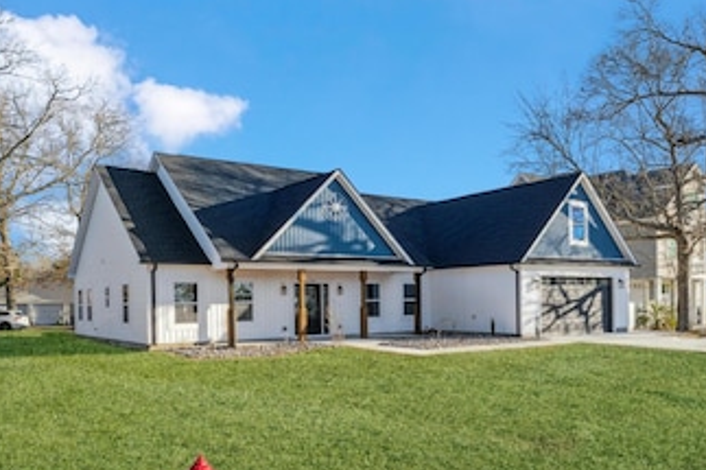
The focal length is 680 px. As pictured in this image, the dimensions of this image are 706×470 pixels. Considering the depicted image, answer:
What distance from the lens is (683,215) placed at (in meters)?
28.5

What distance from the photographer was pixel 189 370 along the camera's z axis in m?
15.0

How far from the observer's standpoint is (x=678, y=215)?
27976 millimetres

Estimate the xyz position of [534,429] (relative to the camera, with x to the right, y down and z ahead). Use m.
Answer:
(2.66, 2.86, 9.49)

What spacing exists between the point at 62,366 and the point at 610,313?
61.2 ft

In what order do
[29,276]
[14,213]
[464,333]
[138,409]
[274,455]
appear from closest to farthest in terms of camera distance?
1. [274,455]
2. [138,409]
3. [464,333]
4. [14,213]
5. [29,276]

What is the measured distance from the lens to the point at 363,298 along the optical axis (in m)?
22.4

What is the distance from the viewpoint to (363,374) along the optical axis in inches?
545

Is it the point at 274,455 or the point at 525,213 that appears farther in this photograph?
the point at 525,213

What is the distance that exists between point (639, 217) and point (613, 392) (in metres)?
20.4

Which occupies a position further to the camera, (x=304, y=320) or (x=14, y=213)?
(x=14, y=213)

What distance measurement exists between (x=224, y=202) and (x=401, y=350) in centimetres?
870

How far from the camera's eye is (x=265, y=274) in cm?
2157

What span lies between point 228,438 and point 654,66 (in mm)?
24357

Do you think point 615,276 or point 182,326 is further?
point 615,276

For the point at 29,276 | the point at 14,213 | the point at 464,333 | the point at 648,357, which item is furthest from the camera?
the point at 29,276

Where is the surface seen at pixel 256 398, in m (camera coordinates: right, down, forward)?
(-1.64, 2.87, 11.76)

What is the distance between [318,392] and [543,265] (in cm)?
1294

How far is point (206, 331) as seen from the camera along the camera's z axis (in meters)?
20.7

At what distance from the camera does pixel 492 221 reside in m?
25.3

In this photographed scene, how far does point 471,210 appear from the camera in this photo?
27.1 meters

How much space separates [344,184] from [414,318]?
572 cm

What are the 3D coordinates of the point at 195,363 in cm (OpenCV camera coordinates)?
(-356, 301, 1582)
